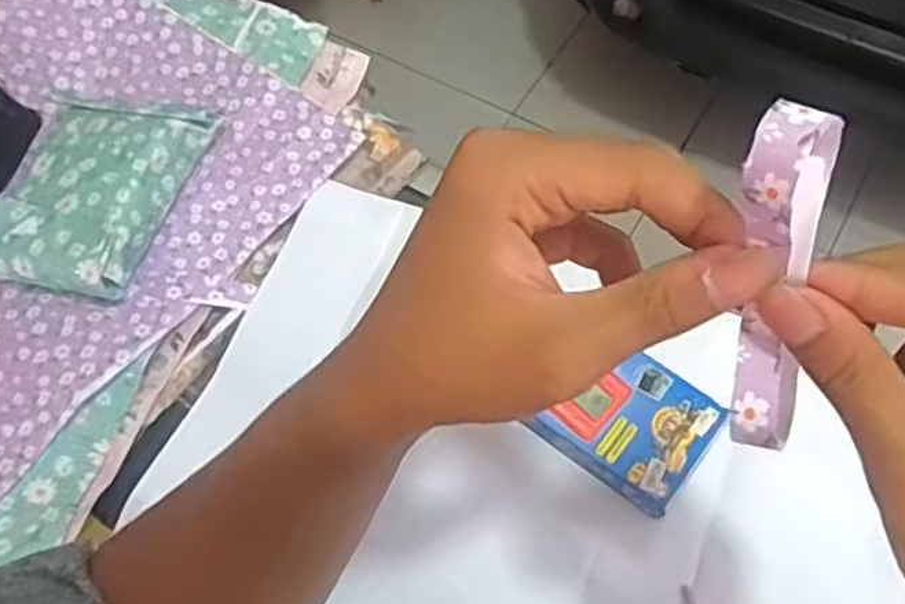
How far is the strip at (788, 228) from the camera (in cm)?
22.7
